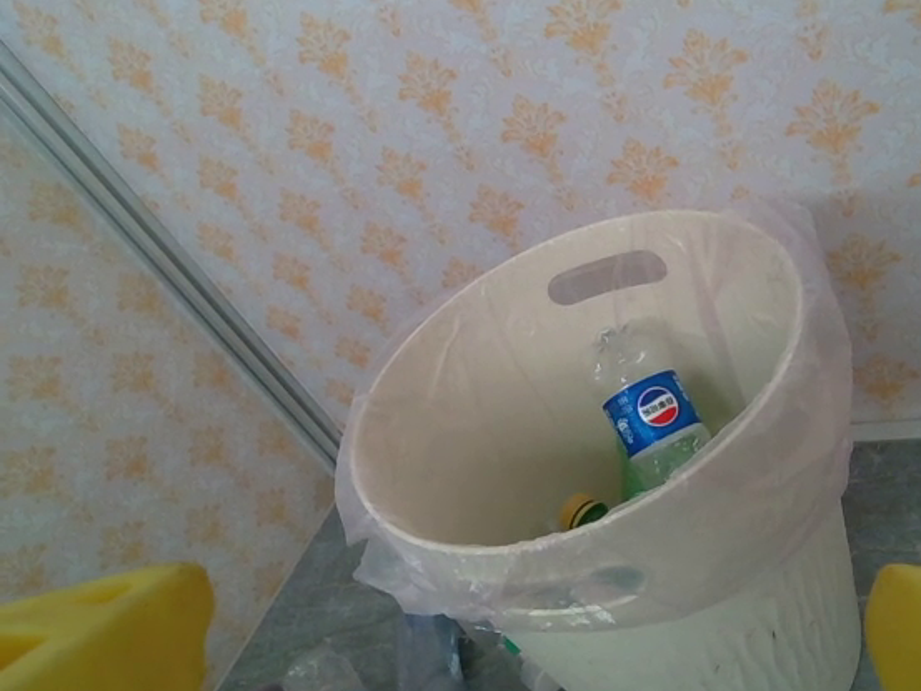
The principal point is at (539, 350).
Question: Locate the blue-labelled bottle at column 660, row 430 relative to the gripper fingertips. Express the answer as x, y, z in centimeters on the camera axes x forward, y left, z up.
Answer: (33.7, -7.9, -1.7)

